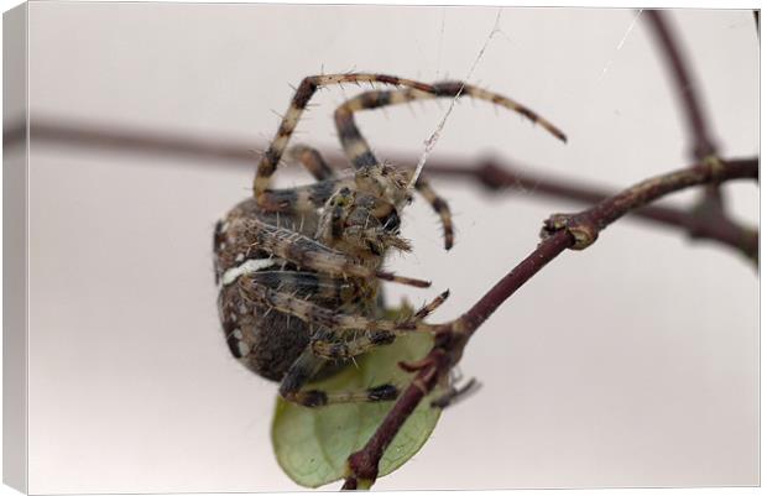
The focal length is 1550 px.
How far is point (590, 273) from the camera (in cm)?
11.0
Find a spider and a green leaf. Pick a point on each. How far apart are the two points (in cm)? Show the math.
Spider: pixel (325, 249), depth ≈ 8.6 cm
Green leaf: pixel (351, 422), depth ≈ 8.4 cm
Difference in the image plane ≈ 0.9 cm
Depth difference = 8.6 - 8.4 = 0.2 cm
Straight-line distance = √(difference in the image plane² + depth difference²) = √(0.9² + 0.2²) = 0.9 cm
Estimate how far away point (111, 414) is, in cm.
10.7
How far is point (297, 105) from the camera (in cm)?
8.8
